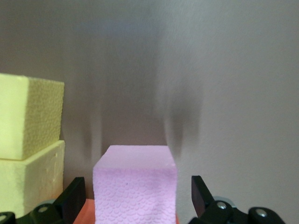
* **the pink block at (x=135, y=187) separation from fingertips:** 36 millimeters
